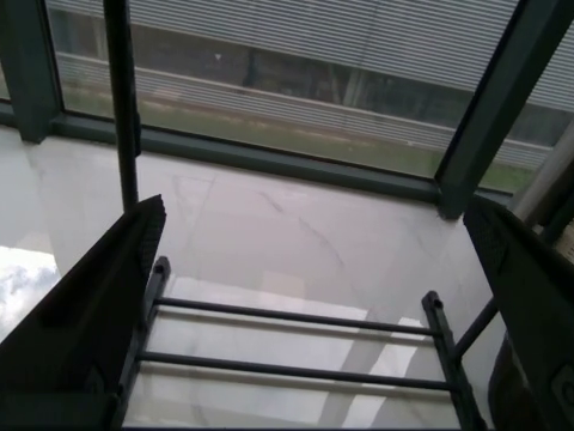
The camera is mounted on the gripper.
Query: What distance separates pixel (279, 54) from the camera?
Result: 130 centimeters
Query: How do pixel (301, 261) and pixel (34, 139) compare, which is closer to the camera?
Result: pixel (301, 261)
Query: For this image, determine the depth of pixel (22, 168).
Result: 122 centimeters
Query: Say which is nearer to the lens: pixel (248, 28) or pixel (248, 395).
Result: pixel (248, 395)
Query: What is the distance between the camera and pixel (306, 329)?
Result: 96 centimeters
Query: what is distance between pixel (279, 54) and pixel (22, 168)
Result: 90 centimeters
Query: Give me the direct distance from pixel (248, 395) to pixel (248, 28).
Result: 107 centimeters
